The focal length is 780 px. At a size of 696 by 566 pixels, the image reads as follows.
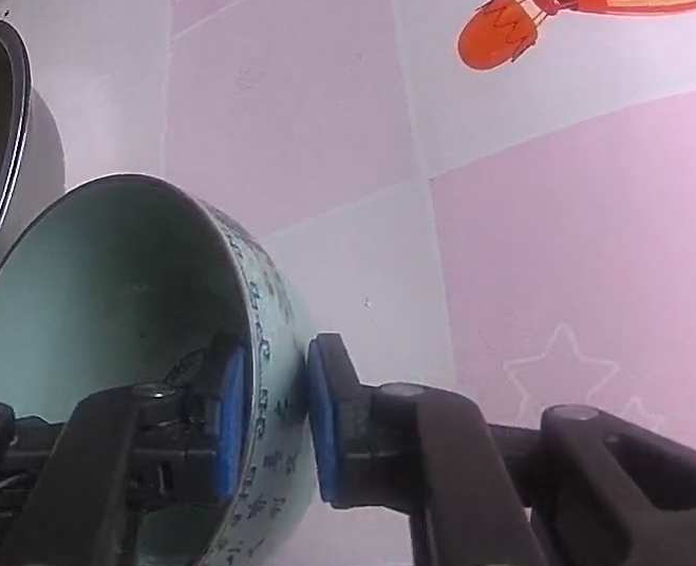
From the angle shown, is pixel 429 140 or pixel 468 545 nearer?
pixel 468 545

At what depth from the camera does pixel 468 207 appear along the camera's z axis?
201 mm

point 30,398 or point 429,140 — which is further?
point 429,140

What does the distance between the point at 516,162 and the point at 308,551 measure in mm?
113

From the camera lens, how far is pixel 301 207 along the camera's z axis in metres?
0.23

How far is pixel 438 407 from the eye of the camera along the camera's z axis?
0.334 ft

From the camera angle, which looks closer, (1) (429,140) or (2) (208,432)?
(2) (208,432)

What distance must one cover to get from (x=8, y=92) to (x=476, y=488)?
30.2 cm

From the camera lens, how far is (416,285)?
0.20 m

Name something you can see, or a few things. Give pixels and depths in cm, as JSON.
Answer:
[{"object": "bench", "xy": [576, 181], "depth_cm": 18.6}]

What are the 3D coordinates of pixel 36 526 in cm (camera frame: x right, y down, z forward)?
(-2.8, 2.3, 6.6)

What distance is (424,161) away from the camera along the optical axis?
212 millimetres

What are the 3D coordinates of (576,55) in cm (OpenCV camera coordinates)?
(6.0, -5.7, 19.4)

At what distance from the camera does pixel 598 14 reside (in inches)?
7.63

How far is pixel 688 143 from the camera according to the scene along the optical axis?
17.4 centimetres

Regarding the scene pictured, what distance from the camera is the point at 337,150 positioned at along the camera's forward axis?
23.0 centimetres

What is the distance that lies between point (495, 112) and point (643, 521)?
5.91 inches

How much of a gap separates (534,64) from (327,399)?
0.12 m
